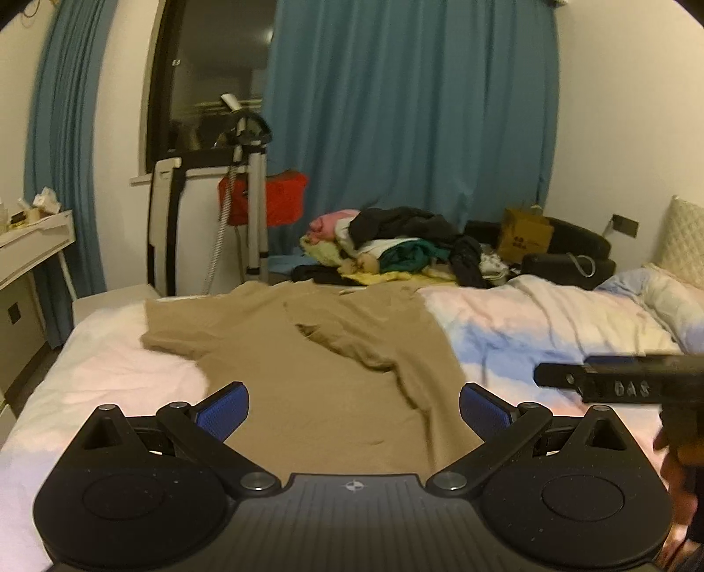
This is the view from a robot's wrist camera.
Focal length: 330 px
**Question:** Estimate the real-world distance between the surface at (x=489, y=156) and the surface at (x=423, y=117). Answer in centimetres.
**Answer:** approximately 44.5 centimetres

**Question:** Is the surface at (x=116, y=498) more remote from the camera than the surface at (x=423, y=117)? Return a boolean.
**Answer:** false

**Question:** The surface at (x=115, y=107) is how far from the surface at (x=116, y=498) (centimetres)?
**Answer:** approximately 181.4 centimetres

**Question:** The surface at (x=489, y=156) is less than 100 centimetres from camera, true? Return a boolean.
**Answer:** false

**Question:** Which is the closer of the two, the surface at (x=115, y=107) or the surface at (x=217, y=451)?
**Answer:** the surface at (x=217, y=451)

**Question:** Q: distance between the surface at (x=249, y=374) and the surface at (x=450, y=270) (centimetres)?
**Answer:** approximately 106.6 centimetres

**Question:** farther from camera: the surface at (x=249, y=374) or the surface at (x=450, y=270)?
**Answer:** the surface at (x=450, y=270)

